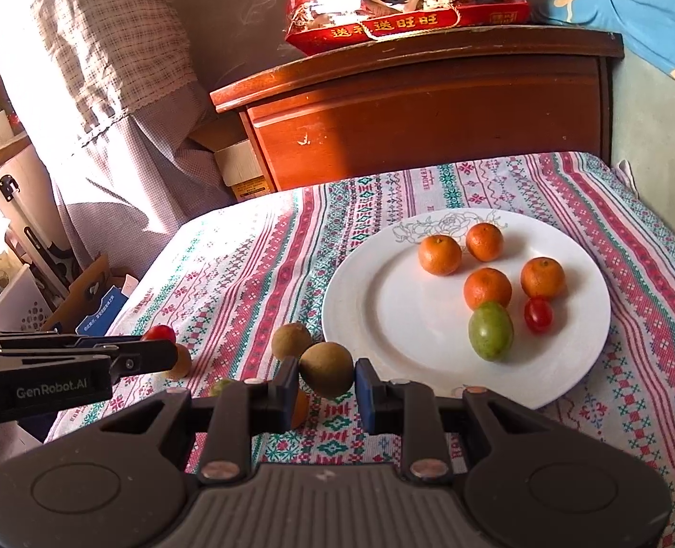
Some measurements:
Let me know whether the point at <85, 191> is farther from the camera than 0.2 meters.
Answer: Yep.
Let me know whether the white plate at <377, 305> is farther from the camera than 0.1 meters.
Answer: Yep.
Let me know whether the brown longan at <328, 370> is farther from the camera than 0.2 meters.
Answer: Nope.
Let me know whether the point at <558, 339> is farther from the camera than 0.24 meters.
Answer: Nope.
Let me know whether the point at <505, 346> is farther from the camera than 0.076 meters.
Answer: Yep.
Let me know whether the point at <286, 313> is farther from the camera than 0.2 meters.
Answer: Yep.
